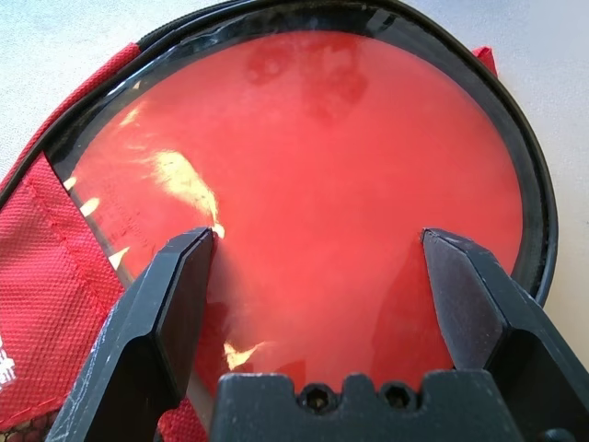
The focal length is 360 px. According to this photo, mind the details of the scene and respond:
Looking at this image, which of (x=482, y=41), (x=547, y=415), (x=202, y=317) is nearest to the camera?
(x=547, y=415)

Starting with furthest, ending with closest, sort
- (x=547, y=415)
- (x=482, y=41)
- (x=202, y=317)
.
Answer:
1. (x=482, y=41)
2. (x=202, y=317)
3. (x=547, y=415)

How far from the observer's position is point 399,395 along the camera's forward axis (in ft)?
0.198

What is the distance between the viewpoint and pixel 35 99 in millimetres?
147

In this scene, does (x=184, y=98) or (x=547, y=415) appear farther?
(x=184, y=98)

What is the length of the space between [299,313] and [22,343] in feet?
0.261

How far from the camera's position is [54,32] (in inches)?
6.28

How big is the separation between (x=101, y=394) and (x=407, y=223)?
0.108 m

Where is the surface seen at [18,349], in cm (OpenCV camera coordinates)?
(-7.3, 3.5, 9.7)

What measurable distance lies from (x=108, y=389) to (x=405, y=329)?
90mm

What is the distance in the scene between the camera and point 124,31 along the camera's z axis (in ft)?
0.523

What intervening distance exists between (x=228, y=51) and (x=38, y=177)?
90mm

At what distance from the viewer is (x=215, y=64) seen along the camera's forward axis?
0.153 m

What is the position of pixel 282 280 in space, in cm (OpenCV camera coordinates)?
(-0.2, 2.0, 12.4)

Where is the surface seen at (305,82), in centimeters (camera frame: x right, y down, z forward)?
(0.7, -5.8, 15.2)

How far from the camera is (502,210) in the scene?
136 mm

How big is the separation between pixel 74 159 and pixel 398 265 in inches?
4.91

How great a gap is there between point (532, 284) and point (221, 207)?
112 mm

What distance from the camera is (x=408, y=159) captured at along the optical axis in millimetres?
142

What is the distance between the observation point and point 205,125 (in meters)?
0.143

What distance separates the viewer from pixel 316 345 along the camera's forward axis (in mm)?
117

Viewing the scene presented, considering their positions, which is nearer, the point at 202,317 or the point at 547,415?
the point at 547,415

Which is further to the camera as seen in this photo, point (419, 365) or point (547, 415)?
point (419, 365)
